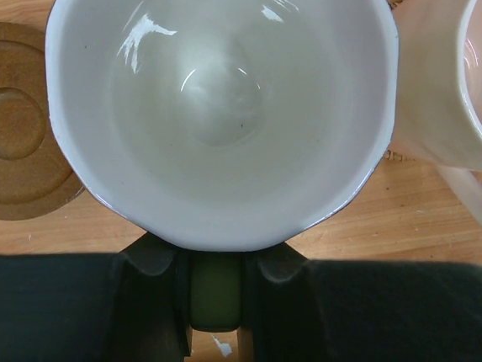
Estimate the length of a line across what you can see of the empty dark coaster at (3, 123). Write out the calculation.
Actual size ≈ 10.8 cm
Opposite edges: (13, 23), (13, 219)
Size in the image = 219 − 23 = 196 px
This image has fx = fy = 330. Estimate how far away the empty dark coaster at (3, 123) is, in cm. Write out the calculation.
Depth = focal length × actual size / size in the image = 330 × 10.8 / 196 = 18.2 cm
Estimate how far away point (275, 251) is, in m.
0.085
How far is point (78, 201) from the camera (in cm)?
19.8
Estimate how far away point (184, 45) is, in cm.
12.7
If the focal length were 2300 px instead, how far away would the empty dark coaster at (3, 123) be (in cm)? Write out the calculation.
Depth = focal length × actual size / size in the image = 2300 × 10.8 / 196 = 126.7 cm
